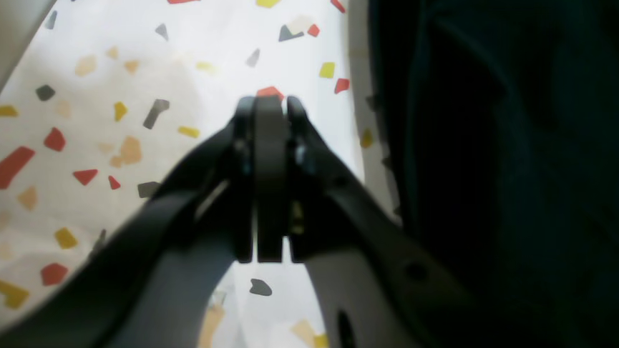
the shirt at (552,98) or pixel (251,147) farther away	The shirt at (552,98).
